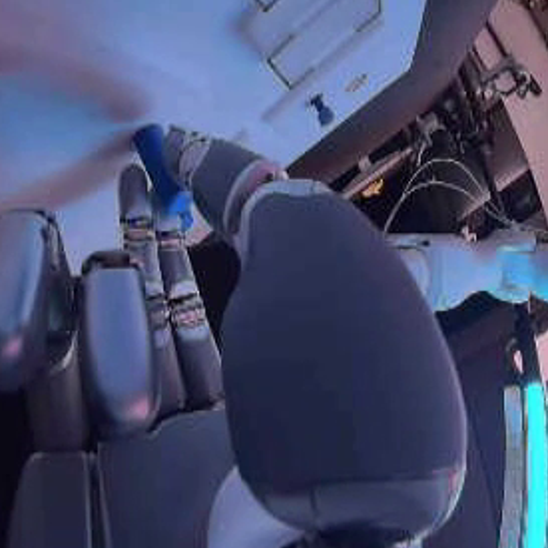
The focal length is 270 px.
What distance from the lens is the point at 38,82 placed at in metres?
0.062

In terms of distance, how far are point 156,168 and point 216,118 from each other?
0.064 metres

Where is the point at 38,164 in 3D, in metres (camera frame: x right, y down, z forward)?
(-0.112, -0.041, 0.090)

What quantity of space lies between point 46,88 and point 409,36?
0.293 m

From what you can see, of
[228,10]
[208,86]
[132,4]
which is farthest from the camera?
[208,86]

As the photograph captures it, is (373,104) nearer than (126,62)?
No

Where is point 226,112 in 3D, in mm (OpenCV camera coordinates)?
(-30, -87, 163)

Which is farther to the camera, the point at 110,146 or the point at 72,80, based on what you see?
the point at 110,146

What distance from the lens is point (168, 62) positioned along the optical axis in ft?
0.327

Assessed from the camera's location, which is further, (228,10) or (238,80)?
(238,80)

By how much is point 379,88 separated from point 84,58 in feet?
1.063

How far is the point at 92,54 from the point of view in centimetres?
7.0

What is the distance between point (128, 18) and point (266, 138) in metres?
0.172

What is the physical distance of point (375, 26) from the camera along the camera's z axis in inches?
6.48

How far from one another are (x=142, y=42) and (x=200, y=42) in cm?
2.9

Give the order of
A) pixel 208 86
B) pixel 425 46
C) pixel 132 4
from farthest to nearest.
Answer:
pixel 425 46, pixel 208 86, pixel 132 4

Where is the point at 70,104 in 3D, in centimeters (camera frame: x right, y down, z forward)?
(-8.3, -5.7, 8.0)

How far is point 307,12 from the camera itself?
0.326ft

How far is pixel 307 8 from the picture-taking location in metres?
0.098

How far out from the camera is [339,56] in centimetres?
17.2

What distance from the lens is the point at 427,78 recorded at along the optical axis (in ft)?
1.202

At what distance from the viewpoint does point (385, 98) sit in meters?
0.339

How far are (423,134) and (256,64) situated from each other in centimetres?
136.3
